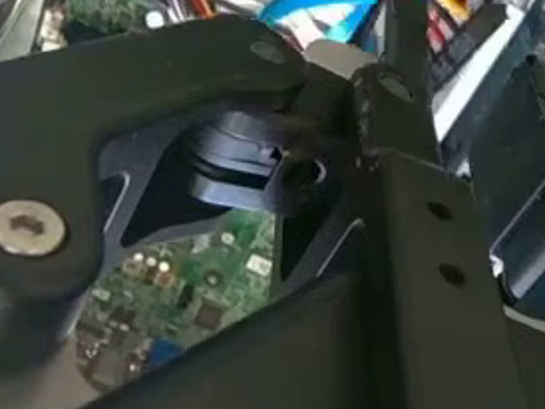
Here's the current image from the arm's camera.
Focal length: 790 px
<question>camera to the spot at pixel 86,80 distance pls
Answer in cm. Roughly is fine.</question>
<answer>10 cm</answer>
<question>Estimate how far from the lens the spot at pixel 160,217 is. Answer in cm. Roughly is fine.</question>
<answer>11 cm</answer>
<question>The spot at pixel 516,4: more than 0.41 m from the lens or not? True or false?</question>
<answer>false</answer>
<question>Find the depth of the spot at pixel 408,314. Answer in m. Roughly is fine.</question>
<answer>0.08 m</answer>
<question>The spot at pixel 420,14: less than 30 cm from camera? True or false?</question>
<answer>true</answer>
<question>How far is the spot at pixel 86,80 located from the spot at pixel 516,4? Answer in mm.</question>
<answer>135 mm</answer>
